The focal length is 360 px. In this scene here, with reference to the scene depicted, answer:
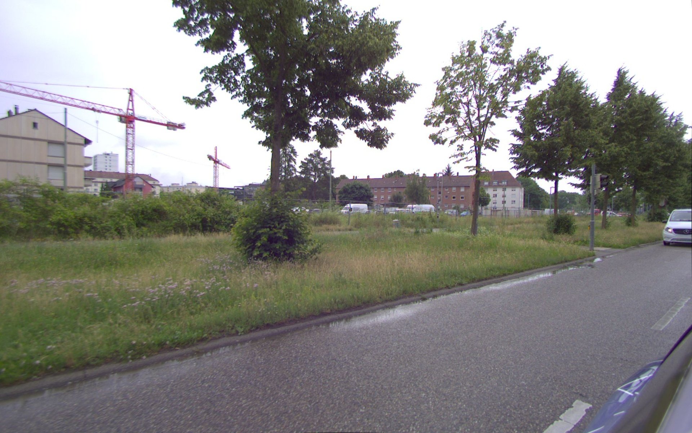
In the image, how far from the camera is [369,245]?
14.4 metres

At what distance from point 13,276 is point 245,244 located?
4.56 metres

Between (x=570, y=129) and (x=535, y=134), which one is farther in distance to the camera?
(x=535, y=134)

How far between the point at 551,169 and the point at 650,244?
19.6ft

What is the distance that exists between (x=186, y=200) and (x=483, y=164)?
14.5 m

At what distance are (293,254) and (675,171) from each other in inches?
1572

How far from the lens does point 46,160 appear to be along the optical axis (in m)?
44.9

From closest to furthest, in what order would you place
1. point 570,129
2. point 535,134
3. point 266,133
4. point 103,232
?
point 266,133 < point 103,232 < point 570,129 < point 535,134

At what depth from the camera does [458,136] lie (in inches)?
601

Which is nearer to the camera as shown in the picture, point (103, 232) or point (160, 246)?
point (160, 246)

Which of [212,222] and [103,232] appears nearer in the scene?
[103,232]

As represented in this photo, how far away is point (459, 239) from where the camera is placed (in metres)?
13.8

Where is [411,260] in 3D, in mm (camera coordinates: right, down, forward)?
(1658, 1084, 8446)

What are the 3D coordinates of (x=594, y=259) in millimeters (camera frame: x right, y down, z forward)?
(9268, 1657, 13092)

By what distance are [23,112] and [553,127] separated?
5597 centimetres

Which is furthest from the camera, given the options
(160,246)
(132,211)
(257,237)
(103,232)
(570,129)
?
(570,129)

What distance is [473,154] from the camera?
15.9 meters

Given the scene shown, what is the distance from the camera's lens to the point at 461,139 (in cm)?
1768

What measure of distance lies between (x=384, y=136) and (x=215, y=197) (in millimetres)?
12209

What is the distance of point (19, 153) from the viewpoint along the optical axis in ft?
142

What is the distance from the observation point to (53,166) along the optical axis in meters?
45.5

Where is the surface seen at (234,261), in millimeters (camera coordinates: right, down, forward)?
(-2502, 1091, 8359)

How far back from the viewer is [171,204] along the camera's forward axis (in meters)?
17.9
